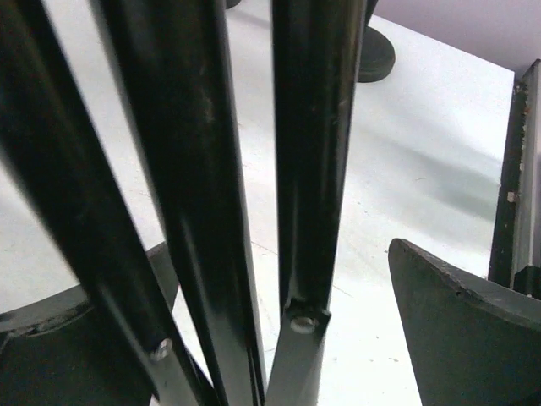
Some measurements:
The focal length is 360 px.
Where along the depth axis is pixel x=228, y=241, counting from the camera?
Its depth is about 6.6 centimeters.

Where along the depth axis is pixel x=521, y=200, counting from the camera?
Its depth is about 35.7 centimeters.

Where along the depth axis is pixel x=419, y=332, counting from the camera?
Its depth is about 11.1 centimeters.

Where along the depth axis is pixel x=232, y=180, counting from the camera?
Its depth is about 6.1 centimeters.

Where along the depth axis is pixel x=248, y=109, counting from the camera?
Its depth is about 37.1 centimeters.

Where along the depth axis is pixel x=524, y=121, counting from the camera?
Its depth is about 43.4 centimeters.

